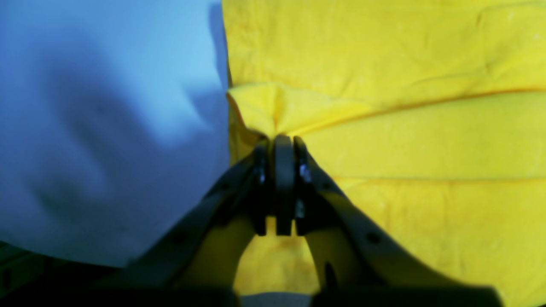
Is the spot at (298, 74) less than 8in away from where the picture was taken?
Yes.

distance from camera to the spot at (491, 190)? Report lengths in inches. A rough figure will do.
That's 6in.

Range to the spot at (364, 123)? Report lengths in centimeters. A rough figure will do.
Roughly 15cm.

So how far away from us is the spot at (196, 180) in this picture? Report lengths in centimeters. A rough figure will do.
17cm from the camera.

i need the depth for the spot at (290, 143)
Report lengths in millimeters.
It's about 104mm away.

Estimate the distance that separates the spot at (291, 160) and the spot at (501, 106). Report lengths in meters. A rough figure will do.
Estimated: 0.14m.

